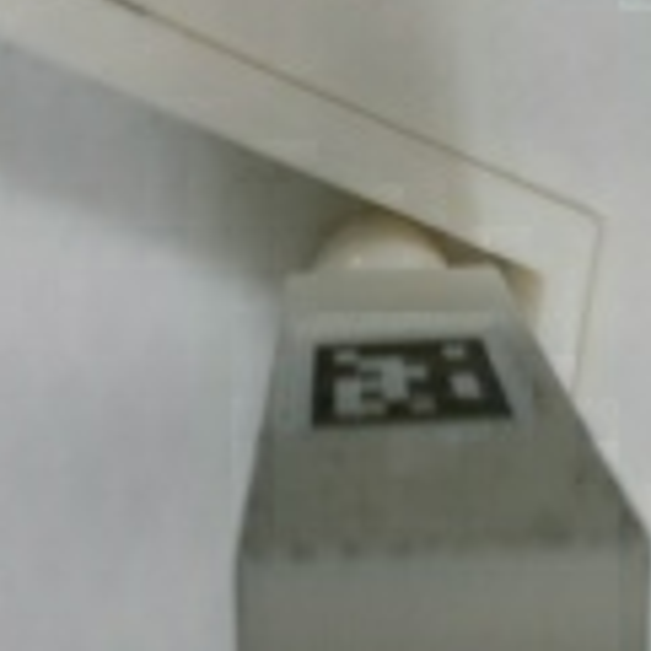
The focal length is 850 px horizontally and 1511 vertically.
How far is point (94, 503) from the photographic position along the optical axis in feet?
0.510

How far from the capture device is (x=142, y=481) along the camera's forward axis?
15.5 centimetres

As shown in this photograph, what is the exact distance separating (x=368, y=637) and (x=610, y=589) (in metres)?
0.018

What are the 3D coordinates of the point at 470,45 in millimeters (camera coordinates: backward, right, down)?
(-120, 21, -22)

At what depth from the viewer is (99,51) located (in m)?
0.121

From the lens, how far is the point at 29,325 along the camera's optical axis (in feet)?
0.499

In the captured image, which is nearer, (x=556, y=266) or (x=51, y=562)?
(x=556, y=266)

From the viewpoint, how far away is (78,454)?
15.4cm

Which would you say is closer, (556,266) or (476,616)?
(476,616)

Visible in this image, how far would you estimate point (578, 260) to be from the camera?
124 millimetres

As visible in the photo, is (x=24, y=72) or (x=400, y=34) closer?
(x=400, y=34)

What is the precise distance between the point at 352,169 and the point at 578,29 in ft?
0.112

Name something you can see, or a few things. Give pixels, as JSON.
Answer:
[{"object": "black-and-white tag", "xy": [416, 373]}]

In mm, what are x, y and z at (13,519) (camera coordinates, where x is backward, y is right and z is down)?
(-156, -56, 20)

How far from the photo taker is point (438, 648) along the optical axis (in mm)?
61

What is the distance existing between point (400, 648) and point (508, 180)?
70 millimetres

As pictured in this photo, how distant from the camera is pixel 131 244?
0.151 meters

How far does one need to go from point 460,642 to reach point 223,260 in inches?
3.80
